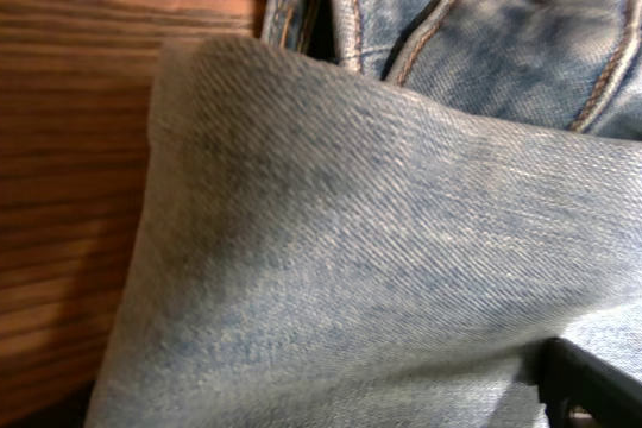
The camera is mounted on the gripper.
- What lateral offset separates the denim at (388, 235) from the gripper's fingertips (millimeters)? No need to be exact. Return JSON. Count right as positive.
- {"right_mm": 4}
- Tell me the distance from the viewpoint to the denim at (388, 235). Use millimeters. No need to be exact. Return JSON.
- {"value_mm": 76}
